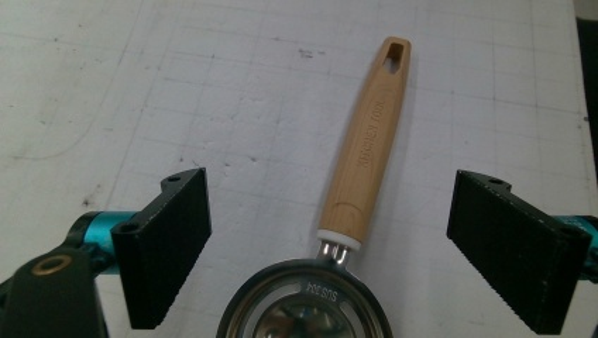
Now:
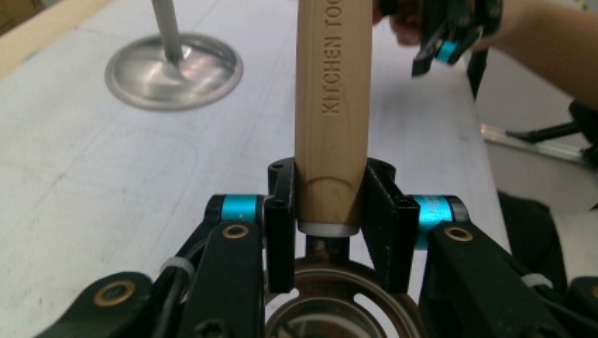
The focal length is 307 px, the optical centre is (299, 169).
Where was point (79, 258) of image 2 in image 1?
[16, 122]
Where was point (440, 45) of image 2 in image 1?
moved
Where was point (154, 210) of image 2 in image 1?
[97, 59]
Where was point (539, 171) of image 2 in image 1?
out of view
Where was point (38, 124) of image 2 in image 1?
out of view
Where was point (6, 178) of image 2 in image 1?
out of view
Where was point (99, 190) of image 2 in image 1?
[25, 42]
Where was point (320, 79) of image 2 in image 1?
moved
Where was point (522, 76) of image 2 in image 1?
out of view
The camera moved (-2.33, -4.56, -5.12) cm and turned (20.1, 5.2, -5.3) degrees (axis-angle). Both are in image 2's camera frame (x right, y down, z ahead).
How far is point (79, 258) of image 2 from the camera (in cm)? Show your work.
In image 1: (16, 122)
Lens distortion: small
Corrected for the turn = (16, 122) rotated by (-20.1, -5.2, 5.3) degrees = (-37, 202)
Disparity in x = -37 − 79 = -116 px
Pixels from centre = -37 − 299 = -336 px
Depth = (focal length × move right − pixels from centre × move ahead) / disparity = (307 × (-2.33) − (-336) × (-5.12)) / (-116) = (-715.31 − 1720.32) / (-116) = -2435.63 / (-116) = 21.0 cm
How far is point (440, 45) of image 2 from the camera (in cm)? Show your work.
In image 1: it moved, so can't triangulate
Depth ≈ 23.1 cm
